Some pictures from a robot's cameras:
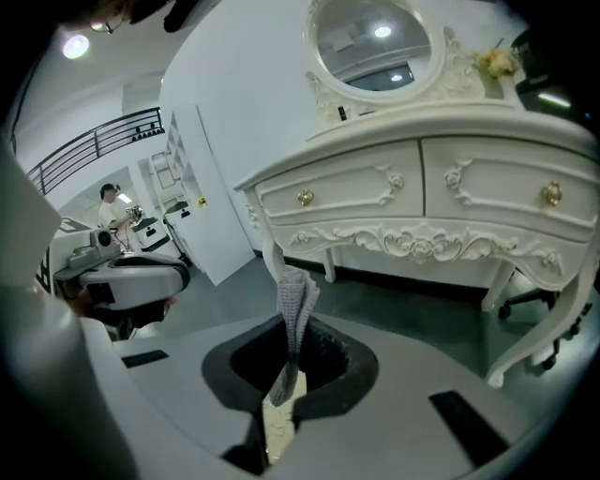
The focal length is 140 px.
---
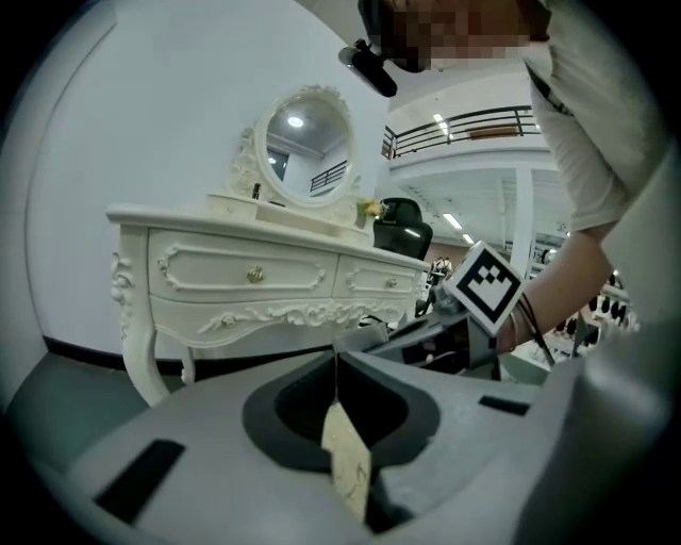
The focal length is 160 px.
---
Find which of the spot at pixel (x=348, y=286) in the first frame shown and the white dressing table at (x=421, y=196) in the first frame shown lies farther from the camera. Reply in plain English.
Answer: Farther: the spot at pixel (x=348, y=286) in the first frame shown
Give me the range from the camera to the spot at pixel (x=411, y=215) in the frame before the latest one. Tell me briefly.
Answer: About 19.2 centimetres from the camera.
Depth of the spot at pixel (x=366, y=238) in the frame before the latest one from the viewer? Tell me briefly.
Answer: Looks like 25.6 centimetres.
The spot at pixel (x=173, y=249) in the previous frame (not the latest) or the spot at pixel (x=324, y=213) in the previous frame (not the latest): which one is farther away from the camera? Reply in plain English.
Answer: the spot at pixel (x=173, y=249) in the previous frame (not the latest)
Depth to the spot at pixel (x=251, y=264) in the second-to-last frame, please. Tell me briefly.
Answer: I'd say 150.7 centimetres.
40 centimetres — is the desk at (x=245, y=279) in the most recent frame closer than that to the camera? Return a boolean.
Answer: True
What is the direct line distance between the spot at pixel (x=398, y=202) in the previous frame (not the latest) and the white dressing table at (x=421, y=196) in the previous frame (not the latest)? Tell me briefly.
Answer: That's roughly 3.6 centimetres.
